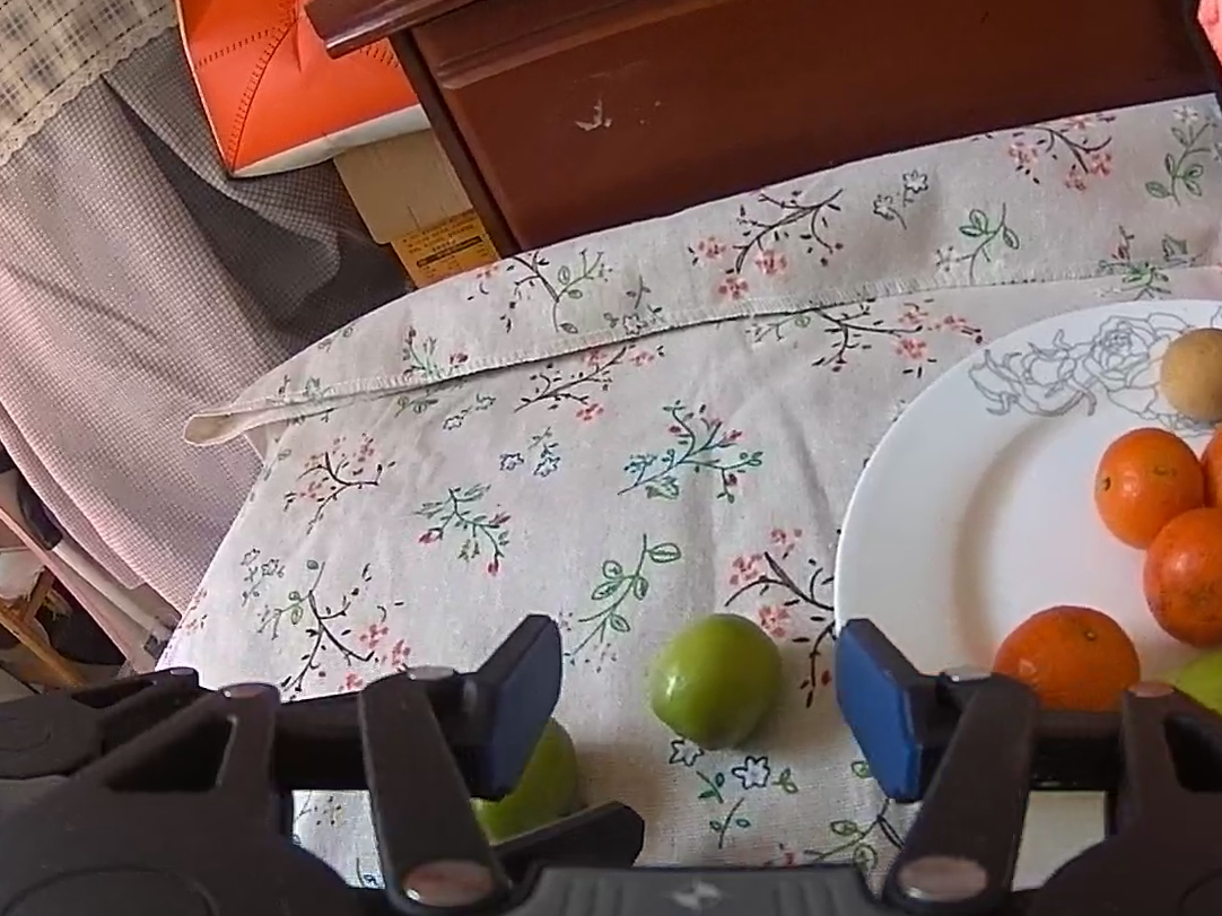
Is the width of the green fruit seen at (715, 679) above 1.8cm? Yes.
What's farther from the viewpoint: the orange seen at (1148, 476) or the white plate? Answer in a sentence. Comparing the orange seen at (1148, 476) with the white plate, the object at greater depth is the white plate.
